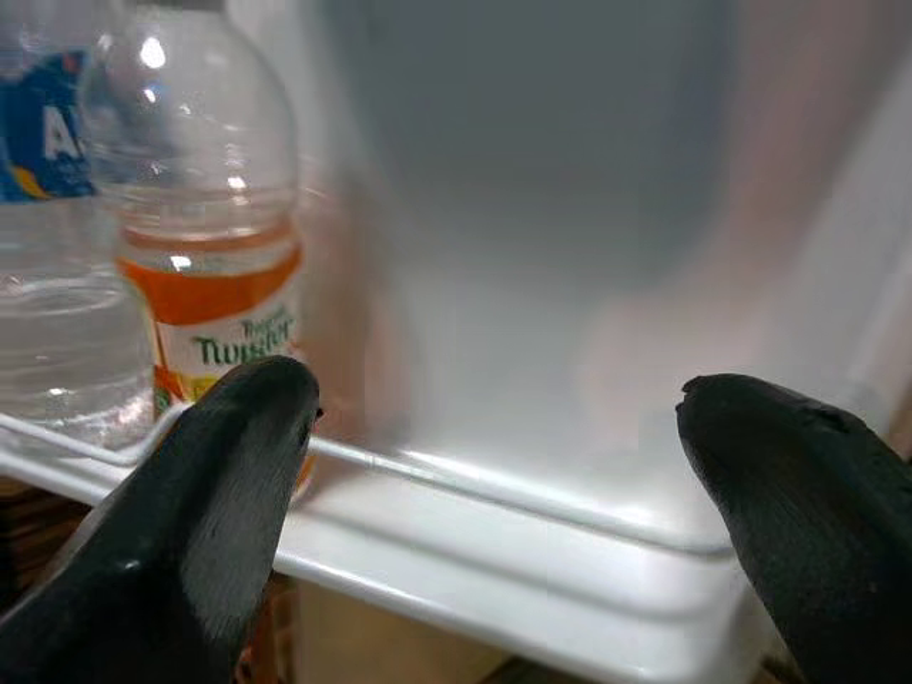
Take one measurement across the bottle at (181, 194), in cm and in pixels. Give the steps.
Real span: about 6.2 cm
Edges: (114, 213), (297, 163)
Span in pixels = sqrt((297 - 114)^2 + (213 - 163)^2) = 190 px
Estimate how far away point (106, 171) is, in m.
0.171
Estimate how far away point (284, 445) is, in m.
0.088
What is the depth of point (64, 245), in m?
0.209
